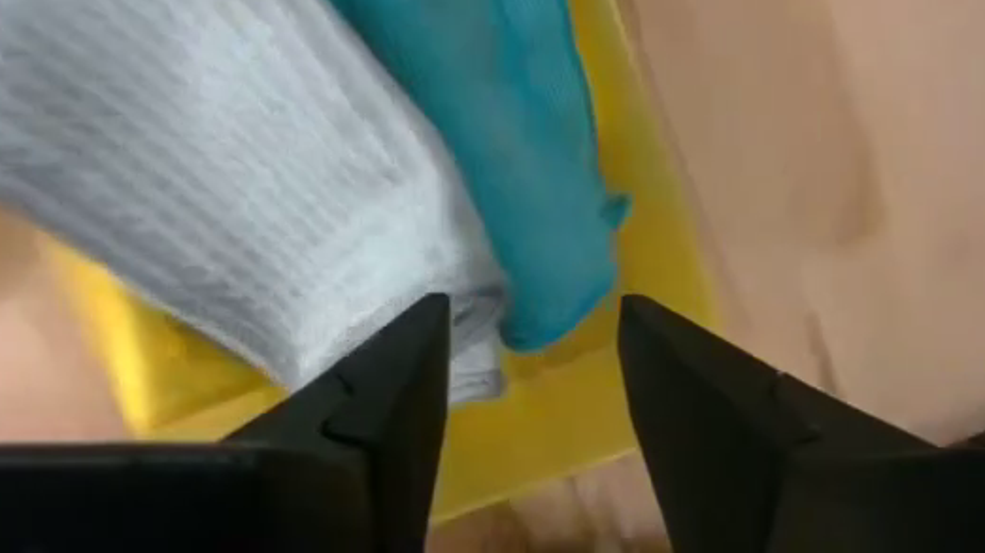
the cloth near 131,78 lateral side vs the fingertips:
left
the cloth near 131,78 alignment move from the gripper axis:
8.7 centimetres left, then 3.9 centimetres up
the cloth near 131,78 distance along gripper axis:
3.5 centimetres
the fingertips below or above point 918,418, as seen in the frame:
above
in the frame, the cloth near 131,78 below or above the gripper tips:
above
